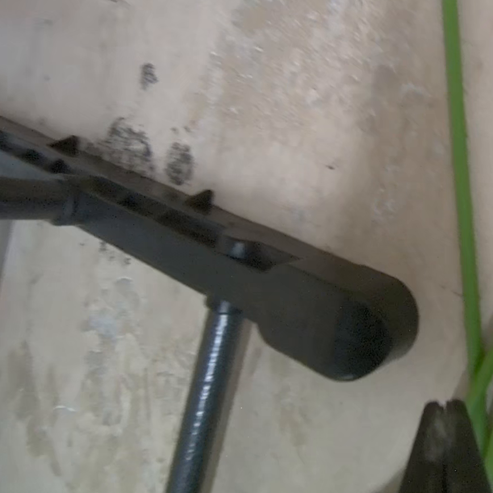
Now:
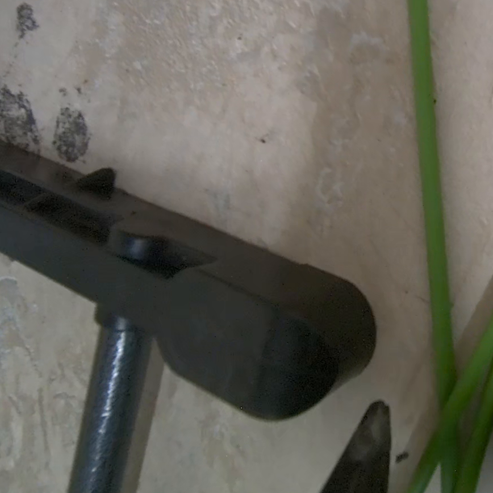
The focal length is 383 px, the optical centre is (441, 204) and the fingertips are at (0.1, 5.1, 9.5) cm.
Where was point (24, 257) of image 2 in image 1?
[149, 258]
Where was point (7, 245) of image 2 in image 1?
[137, 249]
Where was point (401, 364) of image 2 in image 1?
[439, 348]
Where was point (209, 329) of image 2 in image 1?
[295, 310]
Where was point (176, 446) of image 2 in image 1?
[254, 415]
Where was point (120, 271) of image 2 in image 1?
[227, 267]
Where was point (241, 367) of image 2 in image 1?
[318, 339]
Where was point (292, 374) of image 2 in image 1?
[357, 346]
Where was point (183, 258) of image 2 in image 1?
[272, 257]
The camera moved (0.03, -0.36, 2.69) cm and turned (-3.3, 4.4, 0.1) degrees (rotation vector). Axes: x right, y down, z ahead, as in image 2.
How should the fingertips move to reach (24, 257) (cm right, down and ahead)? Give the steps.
Match in image 1: (149, 258)
Lens distortion: small
With the camera's turn undone = (149, 258) rotated by (3.3, -4.4, -0.1) degrees = (102, 239)
Parallax in x = 102 - 24 = 78 px
Pixels from centre = 102 - 441 = -339 px
Depth = (focal length × move right - pixels from centre × move ahead) / parallax = (383 × 0.03 - (-339) × 2.69) / 78 = (11.49 - (-911.91)) / 78 = 923.4 / 78 = 11.8 cm
Right of the camera = (x - centre x) × depth / focal length = (24 - 441) × 11.8 / 383 = -12.8 cm
Down from the camera = (y - centre y) × depth / focal length = (257 - 204) × 11.8 / 383 = 1.6 cm
From the fingertips = (right, down, depth) - fingertips = (-12.8, 1.6, 11.8) - (0.1, 5.1, 9.5) = (-12.9, -3.5, 2.3) cm
Is that point where the fingertips would close? no
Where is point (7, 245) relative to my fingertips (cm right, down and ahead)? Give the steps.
Match in image 1: (137, 249)
Lens distortion: small
With the camera's turn undone = (137, 249) rotated by (3.3, -4.4, -0.1) degrees = (88, 230)
Parallax in x = 88 - 7 = 81 px
Pixels from centre = 88 - 441 = -353 px
Depth = (focal length × move right - pixels from centre × move ahead) / parallax = (383 × 0.03 - (-353) × 2.69) / 81 = (11.49 - (-949.57)) / 81 = 961.06 / 81 = 11.9 cm
Right of the camera = (x - centre x) × depth / focal length = (7 - 441) × 11.9 / 383 = -13.5 cm
Down from the camera = (y - centre y) × depth / focal length = (245 - 204) × 11.9 / 383 = 1.3 cm
From the fingertips = (right, down, depth) - fingertips = (-13.5, 1.3, 11.9) - (0.1, 5.1, 9.5) = (-13.6, -3.8, 2.4) cm
Is that point where the fingertips would close? no
